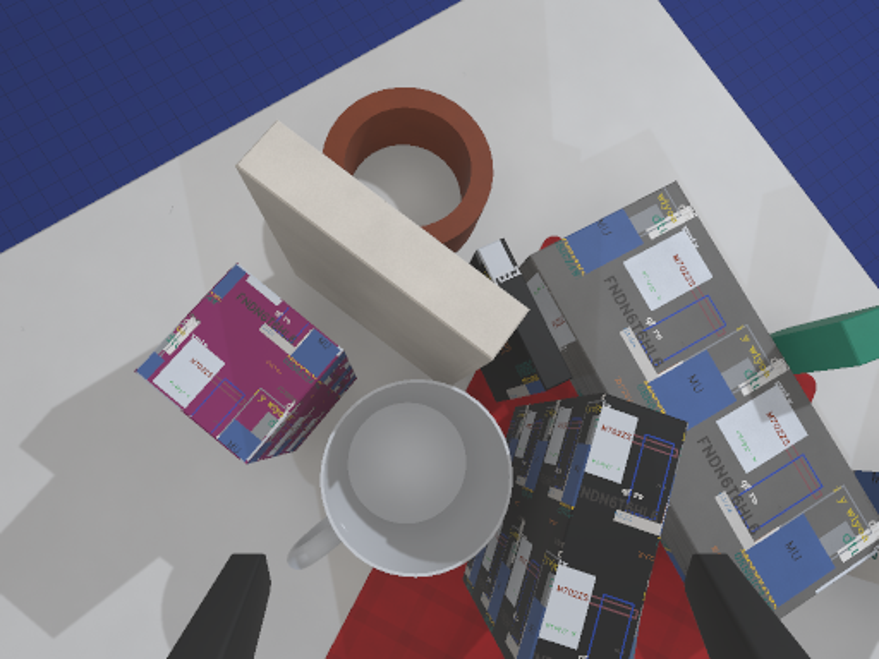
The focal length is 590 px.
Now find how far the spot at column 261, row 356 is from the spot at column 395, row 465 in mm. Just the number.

154

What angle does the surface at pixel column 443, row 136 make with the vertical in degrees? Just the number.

0

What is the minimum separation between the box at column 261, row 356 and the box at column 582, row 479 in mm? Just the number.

102

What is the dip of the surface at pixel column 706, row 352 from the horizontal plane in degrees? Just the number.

0

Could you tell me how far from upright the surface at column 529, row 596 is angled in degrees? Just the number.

0

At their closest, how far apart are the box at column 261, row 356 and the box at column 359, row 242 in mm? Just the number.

27

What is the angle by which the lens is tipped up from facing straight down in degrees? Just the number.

11

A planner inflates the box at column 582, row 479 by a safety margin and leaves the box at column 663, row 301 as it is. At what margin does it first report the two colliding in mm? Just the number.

16

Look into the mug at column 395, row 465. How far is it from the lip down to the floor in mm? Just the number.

104

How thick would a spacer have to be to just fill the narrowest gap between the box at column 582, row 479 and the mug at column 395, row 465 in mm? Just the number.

12

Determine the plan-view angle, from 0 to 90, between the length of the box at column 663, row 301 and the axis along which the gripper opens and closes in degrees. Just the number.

62

